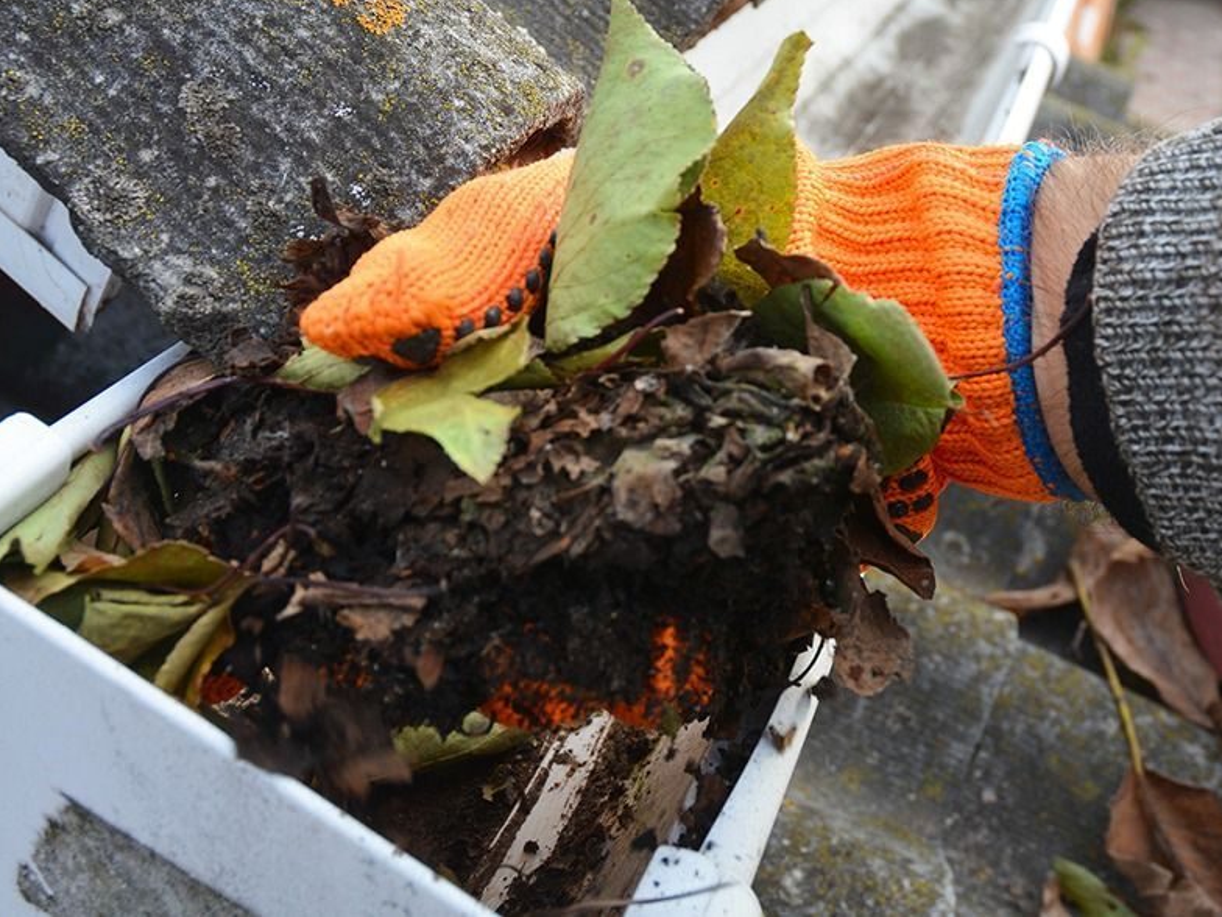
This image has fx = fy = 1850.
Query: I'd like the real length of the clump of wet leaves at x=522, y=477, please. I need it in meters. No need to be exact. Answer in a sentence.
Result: The true length of the clump of wet leaves at x=522, y=477, not its pixel size, is 0.16m.
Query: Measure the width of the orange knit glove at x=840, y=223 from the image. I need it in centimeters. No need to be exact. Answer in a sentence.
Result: The real-world width of the orange knit glove at x=840, y=223 is close to 8cm.
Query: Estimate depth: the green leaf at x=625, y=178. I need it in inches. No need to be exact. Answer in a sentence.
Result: From where the picture was taken, the green leaf at x=625, y=178 is about 14in away.
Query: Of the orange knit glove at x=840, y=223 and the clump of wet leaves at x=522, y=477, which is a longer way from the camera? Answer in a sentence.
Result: As for the orange knit glove at x=840, y=223 and the clump of wet leaves at x=522, y=477, the farther away is the orange knit glove.
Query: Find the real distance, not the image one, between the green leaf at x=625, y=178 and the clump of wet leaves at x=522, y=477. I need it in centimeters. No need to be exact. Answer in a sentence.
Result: In the real scene, the green leaf at x=625, y=178 and the clump of wet leaves at x=522, y=477 are separated by 6cm, point to point.
